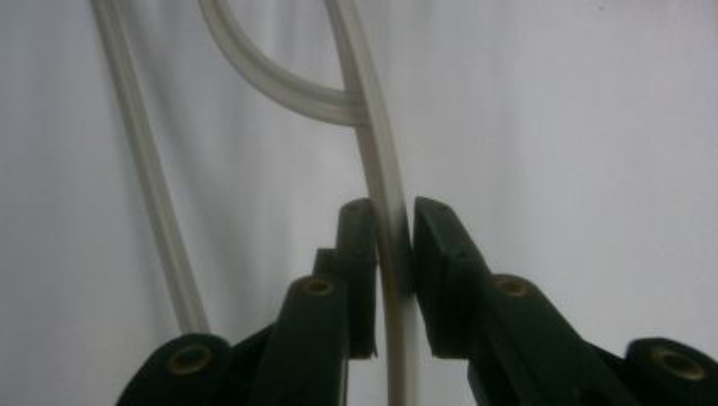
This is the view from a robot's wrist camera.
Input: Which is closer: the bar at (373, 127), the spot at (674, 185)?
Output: It's the bar at (373, 127).
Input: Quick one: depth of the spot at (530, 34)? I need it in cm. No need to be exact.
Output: Depth: 25 cm.
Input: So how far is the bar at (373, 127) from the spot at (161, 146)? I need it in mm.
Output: The distance is about 119 mm.
